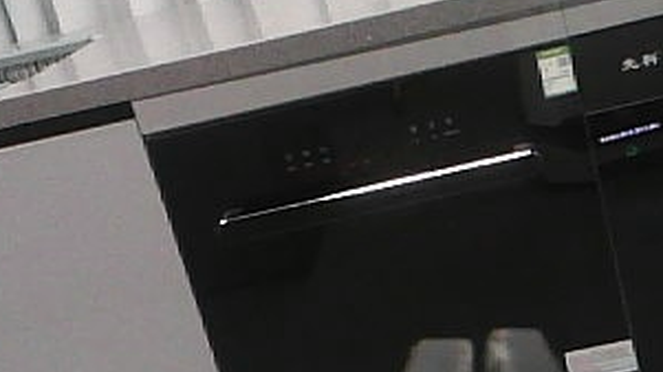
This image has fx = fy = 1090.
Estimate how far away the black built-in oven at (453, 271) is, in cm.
152.9
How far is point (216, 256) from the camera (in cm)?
150.9
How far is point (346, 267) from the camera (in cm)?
152.1
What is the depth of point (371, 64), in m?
1.448
